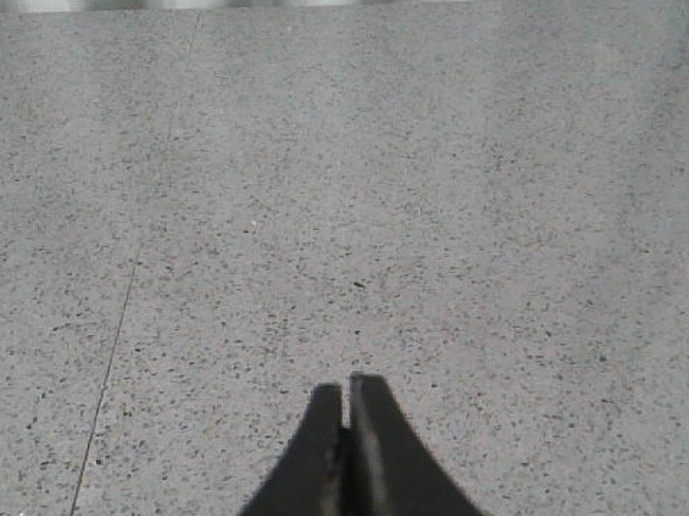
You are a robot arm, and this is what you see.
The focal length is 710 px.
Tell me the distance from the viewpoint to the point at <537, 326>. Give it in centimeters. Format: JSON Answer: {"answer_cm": 36.0}
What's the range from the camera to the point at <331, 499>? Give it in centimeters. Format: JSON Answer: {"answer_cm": 8.1}
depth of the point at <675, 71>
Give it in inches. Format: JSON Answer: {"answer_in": 21.7}
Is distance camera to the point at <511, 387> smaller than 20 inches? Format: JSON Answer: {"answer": true}
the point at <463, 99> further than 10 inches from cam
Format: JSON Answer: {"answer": true}
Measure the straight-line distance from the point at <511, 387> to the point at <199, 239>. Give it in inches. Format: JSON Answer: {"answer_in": 7.6}
